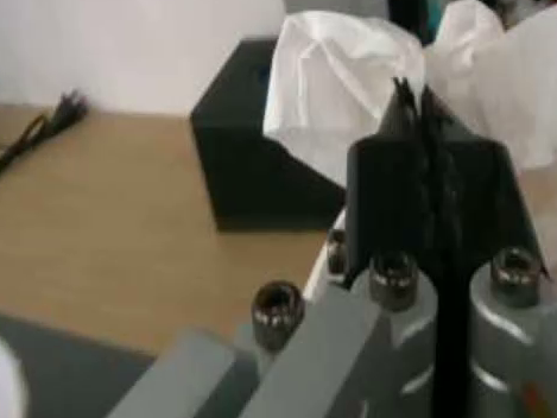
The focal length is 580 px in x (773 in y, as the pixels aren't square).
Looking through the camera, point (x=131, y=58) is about 741 millimeters away.
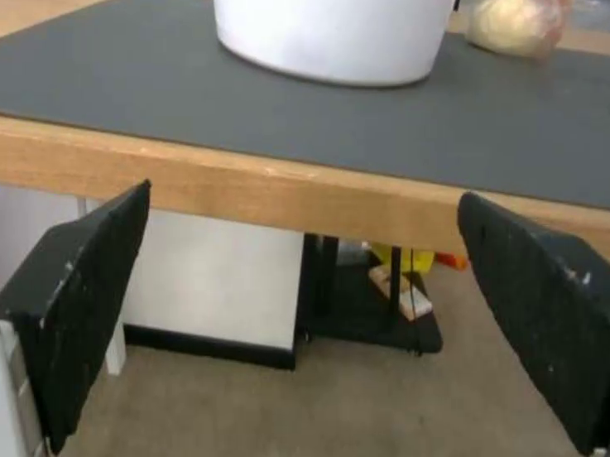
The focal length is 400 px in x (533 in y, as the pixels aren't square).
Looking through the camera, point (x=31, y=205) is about 930 millimeters away.
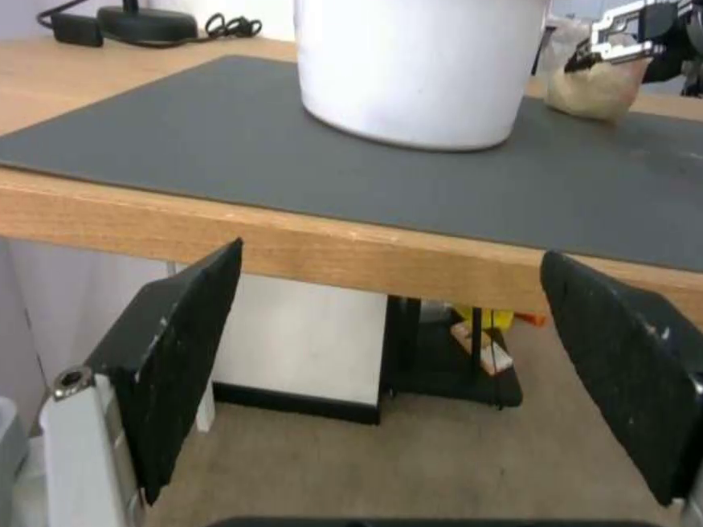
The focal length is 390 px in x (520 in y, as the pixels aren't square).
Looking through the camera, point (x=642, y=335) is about 86 millimeters away.
